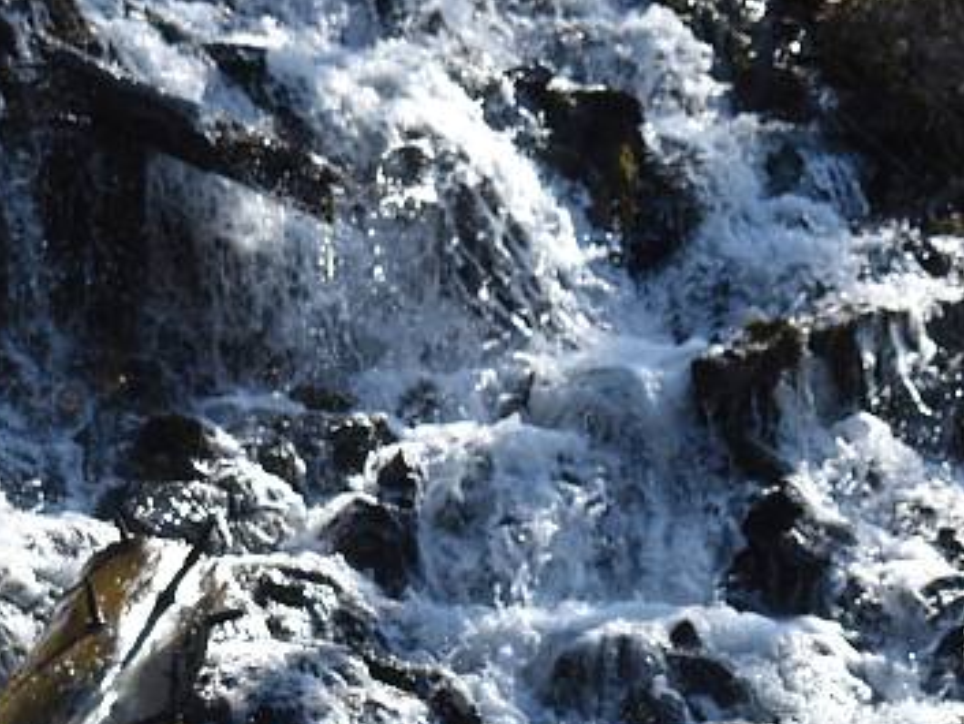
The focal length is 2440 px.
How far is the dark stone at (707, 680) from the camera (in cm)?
894.5
